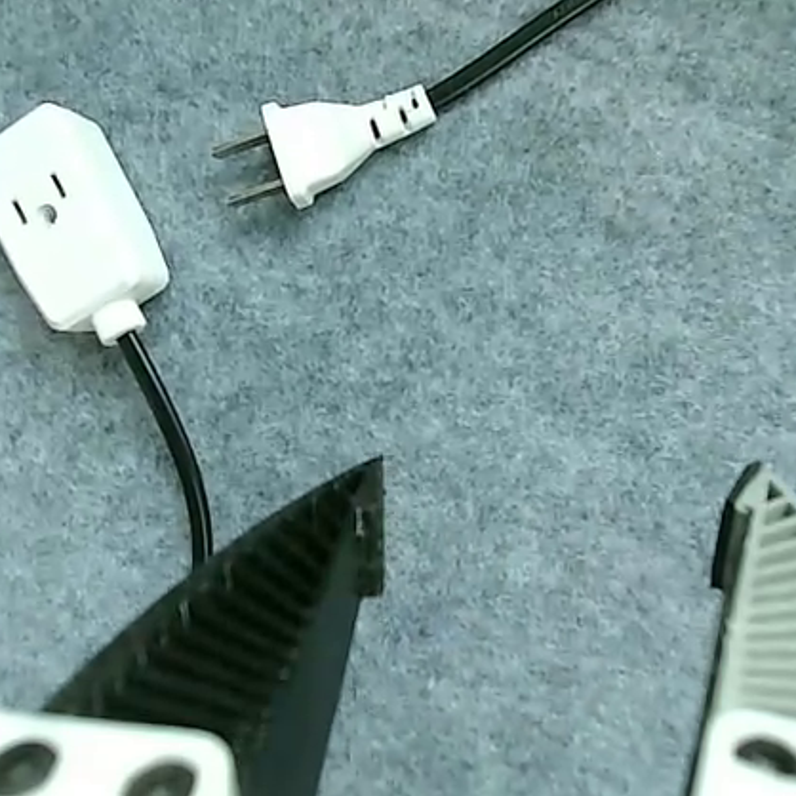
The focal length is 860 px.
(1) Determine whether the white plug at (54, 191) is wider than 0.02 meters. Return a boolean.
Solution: True
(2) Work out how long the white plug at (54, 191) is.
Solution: 0.053 meters.
